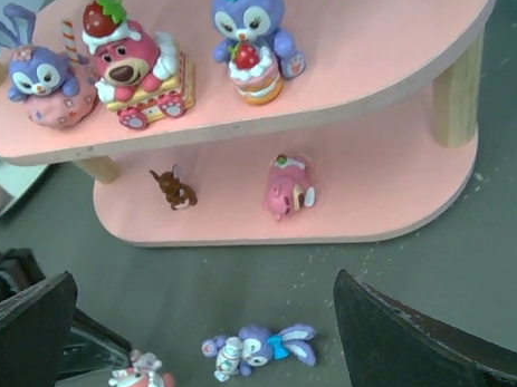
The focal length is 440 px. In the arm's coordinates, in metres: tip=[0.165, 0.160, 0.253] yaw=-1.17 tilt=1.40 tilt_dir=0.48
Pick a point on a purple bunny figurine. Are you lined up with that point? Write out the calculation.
Purple bunny figurine: pixel (249, 2)
Going straight down, the gripper lands at: (341, 385)
Error right in the image ≈ 0.024 m (measured in the arm's xy plane; from this camera angle, the point appears left of the landing spot)
Error up in the image ≈ 0.133 m
Image right, in the arm's axes = (cos(yaw), sin(yaw)) = (cos(-1.17), sin(-1.17)) = (0.390, -0.921)
Image up, in the arm's axes = (-sin(yaw), cos(yaw)) = (0.921, 0.390)
Move = error right × image right + error up × image up = 0.024 × (0.390, -0.921) + 0.133 × (0.921, 0.390) = (0.132, 0.030) m
Target = tip + move = (0.165, 0.160) + (0.132, 0.030) = (0.297, 0.190) m
Length of the move = √(0.132² + 0.030²) = 0.135 m
Lined up (within 0.02 m)? 0.135 ≥ 0.02, so no
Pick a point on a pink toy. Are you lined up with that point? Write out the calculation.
Pink toy: pixel (290, 192)
Going straight down, the gripper lands at: (341, 385)
Error right in the image ≈ -0.009 m
Error up in the image ≈ 0.146 m
Image right, in the arm's axes = (cos(yaw), sin(yaw)) = (cos(-1.17), sin(-1.17)) = (0.390, -0.921)
Image up, in the arm's axes = (-sin(yaw), cos(yaw)) = (0.921, 0.390)
Move = error right × image right + error up × image up = -0.009 × (0.390, -0.921) + 0.146 × (0.921, 0.390) = (0.131, 0.065) m
Target = tip + move = (0.165, 0.160) + (0.131, 0.065) = (0.296, 0.225) m
Length of the move = √(0.131² + 0.065²) = 0.146 m
Lined up (within 0.02 m)? 0.146 ≥ 0.02, so no
